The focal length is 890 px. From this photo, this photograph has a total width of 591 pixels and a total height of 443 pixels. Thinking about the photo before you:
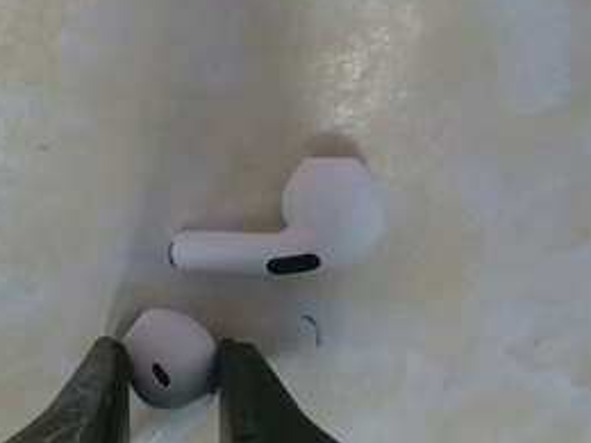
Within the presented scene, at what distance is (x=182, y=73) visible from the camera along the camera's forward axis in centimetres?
13.1

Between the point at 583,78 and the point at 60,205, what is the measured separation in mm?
82

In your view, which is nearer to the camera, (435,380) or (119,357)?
(119,357)

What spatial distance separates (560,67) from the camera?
13.7cm

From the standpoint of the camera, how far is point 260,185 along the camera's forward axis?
0.139m

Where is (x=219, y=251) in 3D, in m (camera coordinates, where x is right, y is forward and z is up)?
(-0.012, 0.136, -0.005)

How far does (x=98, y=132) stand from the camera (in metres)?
0.133

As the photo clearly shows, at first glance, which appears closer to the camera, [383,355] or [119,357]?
[119,357]

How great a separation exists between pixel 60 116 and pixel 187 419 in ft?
0.189

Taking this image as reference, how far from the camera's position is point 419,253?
0.146 m

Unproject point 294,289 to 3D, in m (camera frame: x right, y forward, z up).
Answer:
(0.000, 0.147, -0.011)

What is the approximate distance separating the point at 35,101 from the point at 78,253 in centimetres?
2.6

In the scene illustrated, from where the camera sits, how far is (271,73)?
0.434ft

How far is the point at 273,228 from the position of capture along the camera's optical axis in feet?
0.465

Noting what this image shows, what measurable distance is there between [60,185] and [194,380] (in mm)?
37

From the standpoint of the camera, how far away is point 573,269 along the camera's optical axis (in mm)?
151

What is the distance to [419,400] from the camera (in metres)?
0.158

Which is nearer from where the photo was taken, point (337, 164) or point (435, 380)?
point (337, 164)

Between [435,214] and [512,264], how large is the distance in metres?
0.016

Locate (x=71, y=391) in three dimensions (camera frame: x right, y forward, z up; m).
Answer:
(-0.029, 0.114, -0.022)

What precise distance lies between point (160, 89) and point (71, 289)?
37mm
